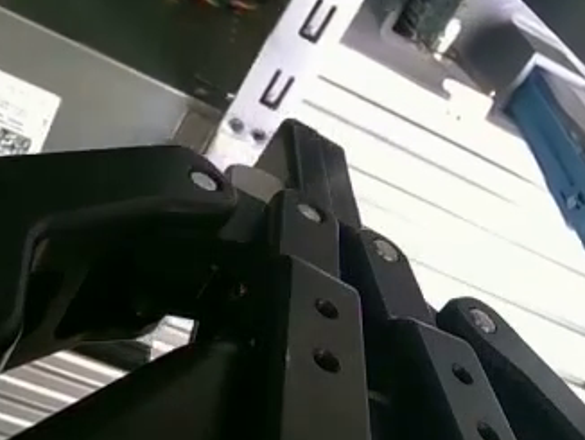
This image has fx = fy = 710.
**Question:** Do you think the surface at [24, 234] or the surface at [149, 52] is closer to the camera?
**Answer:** The surface at [24, 234].

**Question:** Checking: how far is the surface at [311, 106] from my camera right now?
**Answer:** About 38.2 centimetres.

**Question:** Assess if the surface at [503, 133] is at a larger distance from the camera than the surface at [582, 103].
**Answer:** Yes.

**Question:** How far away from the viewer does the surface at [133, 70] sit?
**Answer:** About 20.4 centimetres.

